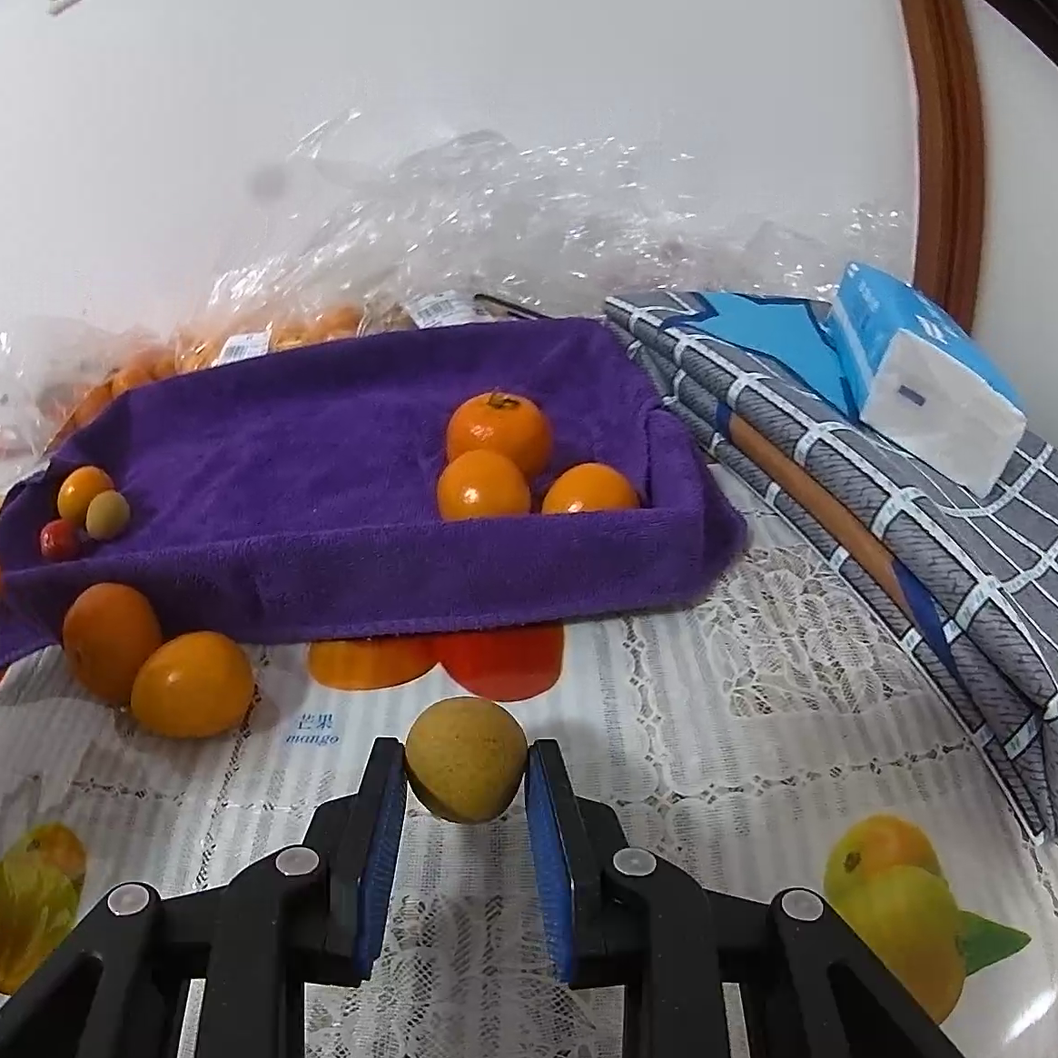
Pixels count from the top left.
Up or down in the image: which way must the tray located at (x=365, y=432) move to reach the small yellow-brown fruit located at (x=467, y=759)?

Down.

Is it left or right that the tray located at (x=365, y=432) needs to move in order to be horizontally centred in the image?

Right.

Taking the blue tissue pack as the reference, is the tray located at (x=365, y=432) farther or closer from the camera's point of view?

Farther.

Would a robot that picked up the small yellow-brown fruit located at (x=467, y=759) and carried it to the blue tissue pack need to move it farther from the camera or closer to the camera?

Farther.

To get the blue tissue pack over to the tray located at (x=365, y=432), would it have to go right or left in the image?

Left.

